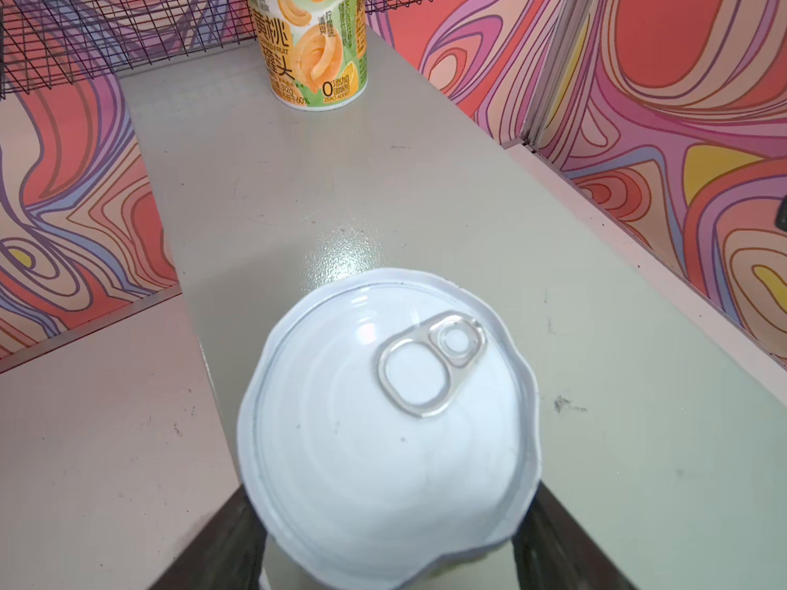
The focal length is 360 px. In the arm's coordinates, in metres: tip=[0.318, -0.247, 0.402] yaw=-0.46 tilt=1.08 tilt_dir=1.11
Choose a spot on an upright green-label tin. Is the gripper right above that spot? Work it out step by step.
Upright green-label tin: pixel (393, 420)
Spot straight below the gripper: (383, 496)
Offset right in the image ≈ 0.001 m
Offset up in the image ≈ 0.011 m
Image right, in the arm's axes = (cos(yaw), sin(yaw)) = (cos(-0.46), sin(-0.46)) = (0.896, -0.444)
Image up, in the arm's axes = (-sin(yaw), cos(yaw)) = (0.444, 0.896)
Move = offset right * image right + offset up * image up = 0.001 * (0.896, -0.444) + 0.011 * (0.444, 0.896) = (0.006, 0.009) m
Target = tip + move = (0.318, -0.247) + (0.006, 0.009) = (0.324, -0.238) m
Distance to move = sqrt(0.006^2 + 0.009^2) = 0.011 m
Lined up (within 0.02 m)? 0.011 < 0.02, so yes
